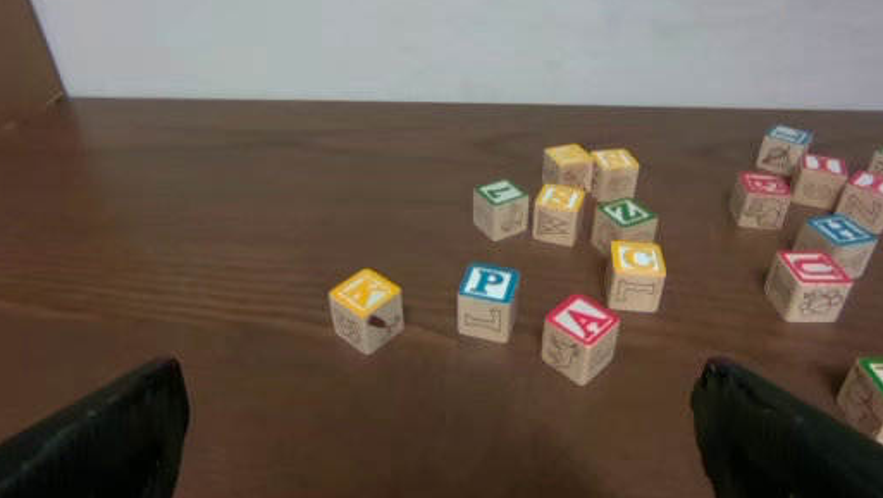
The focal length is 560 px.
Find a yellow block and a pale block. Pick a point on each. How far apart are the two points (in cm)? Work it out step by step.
Yellow block: at (365, 292), depth ≈ 31.4 cm
Pale block: at (498, 197), depth ≈ 39.4 cm
Offset in the image plane ≈ 9.8 cm
Depth offset = 39.4 - 31.4 = 8.0 cm
Straight-line distance = √(offset in the image plane² + depth offset²) = √(9.8² + 8.0²) = 12.7 cm
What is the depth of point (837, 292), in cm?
31.1
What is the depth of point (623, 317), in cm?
33.2
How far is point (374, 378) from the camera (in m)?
0.300
